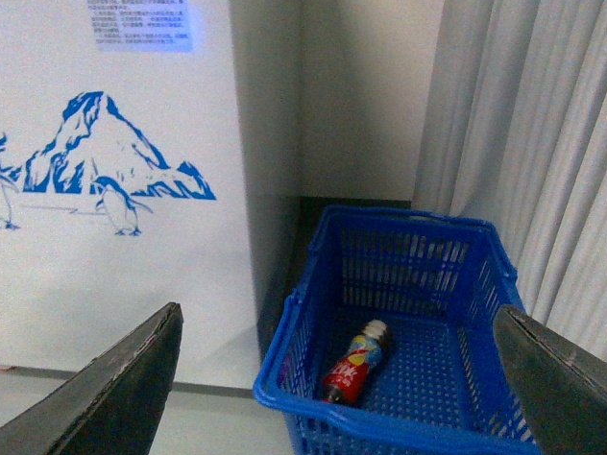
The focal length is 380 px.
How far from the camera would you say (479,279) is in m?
0.661

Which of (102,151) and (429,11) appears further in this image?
(429,11)

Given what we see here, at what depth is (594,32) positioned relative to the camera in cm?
37.9

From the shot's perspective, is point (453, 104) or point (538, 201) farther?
point (453, 104)

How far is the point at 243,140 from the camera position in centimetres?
41.7

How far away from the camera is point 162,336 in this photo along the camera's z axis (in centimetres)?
8.6

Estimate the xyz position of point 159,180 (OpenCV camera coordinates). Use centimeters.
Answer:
(-16.3, -5.3, 43.3)

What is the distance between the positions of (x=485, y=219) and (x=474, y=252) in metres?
0.076

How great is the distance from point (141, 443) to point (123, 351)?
2.1cm

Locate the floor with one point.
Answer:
[227, 423]

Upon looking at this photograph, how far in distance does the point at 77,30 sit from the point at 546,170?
1.752 ft

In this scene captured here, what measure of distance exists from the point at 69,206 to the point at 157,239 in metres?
0.111

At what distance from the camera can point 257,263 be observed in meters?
0.530

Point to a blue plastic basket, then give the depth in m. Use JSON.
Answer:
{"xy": [410, 221], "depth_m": 0.714}

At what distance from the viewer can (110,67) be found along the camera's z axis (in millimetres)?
374

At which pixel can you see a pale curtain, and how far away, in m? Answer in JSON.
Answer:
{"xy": [515, 142], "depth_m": 0.541}

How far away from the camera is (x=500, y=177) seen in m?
0.611

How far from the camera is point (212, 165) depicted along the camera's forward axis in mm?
421

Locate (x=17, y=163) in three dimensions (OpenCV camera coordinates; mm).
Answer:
(-327, -73, 434)

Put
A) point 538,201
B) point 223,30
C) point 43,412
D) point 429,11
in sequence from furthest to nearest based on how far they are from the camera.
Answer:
1. point 429,11
2. point 538,201
3. point 223,30
4. point 43,412
